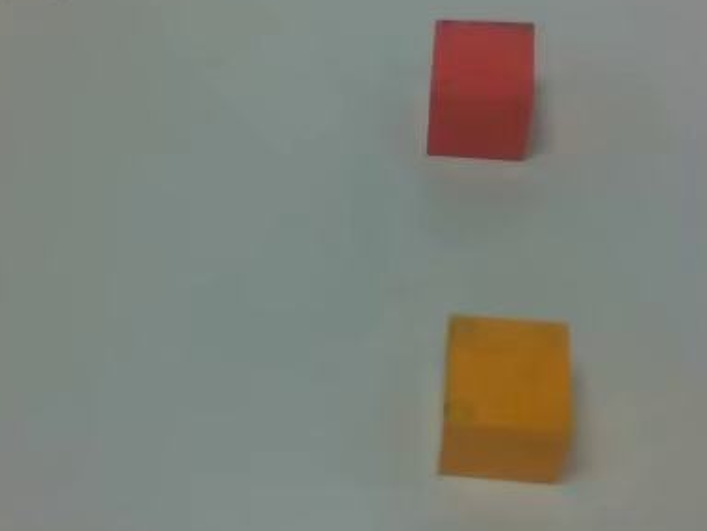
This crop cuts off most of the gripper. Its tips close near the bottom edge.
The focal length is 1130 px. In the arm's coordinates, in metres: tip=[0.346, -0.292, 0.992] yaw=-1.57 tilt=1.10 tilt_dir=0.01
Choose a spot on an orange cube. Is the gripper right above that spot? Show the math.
Orange cube: at (509, 396)
Spot straight below the gripper: below the picture
Gap right in the picture ≈ 0.065 m
Gap up in the picture ≈ 0.138 m
Picture right, in the arm's axes = (cos(yaw), sin(yaw)) = (cos(-1.57), sin(-1.57)) = (0.001, -1.000)
Picture up, in the arm's axes = (-sin(yaw), cos(yaw)) = (1.000, 0.001)
Move = gap right × picture right + gap up × picture up = 0.065 × (0.001, -1.000) + 0.138 × (1.000, 0.001) = (0.138, -0.065) m
Goal = tip + move = (0.346, -0.292) + (0.138, -0.065) = (0.484, -0.357) m
Length of the move = √(0.138² + (-0.065)²) = 0.153 m
Lined up (within 0.02 m)? 0.153 ≥ 0.02, so no
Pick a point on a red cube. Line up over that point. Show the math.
Red cube: at (481, 86)
Spot straight below the gripper: below the picture
Gap right in the picture ≈ 0.070 m
Gap up in the picture ≈ 0.274 m
Picture right, in the arm's axes = (cos(yaw), sin(yaw)) = (cos(-1.57), sin(-1.57)) = (0.001, -1.000)
Picture up, in the arm's axes = (-sin(yaw), cos(yaw)) = (1.000, 0.001)
Move = gap right × picture right + gap up × picture up = 0.070 × (0.001, -1.000) + 0.274 × (1.000, 0.001) = (0.274, -0.070) m
Goal = tip + move = (0.346, -0.292) + (0.274, -0.070) = (0.620, -0.362) m
Length of the move = √(0.274² + (-0.070)²) = 0.283 m
Lined up before moving (within 0.02 m)? 0.283 ≥ 0.02, so no
